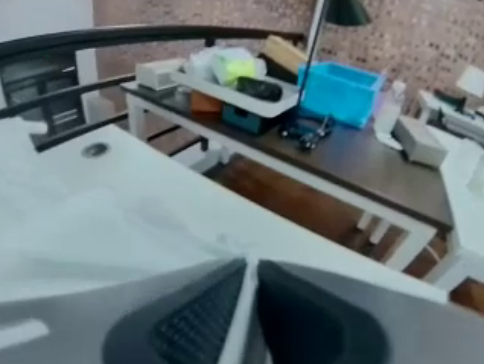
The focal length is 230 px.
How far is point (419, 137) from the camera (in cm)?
61.0
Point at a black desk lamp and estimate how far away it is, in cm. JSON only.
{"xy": [343, 9], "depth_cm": 52.3}
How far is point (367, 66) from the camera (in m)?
2.233
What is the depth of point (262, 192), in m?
1.615
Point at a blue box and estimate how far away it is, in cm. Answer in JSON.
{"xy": [346, 93], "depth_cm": 75.4}
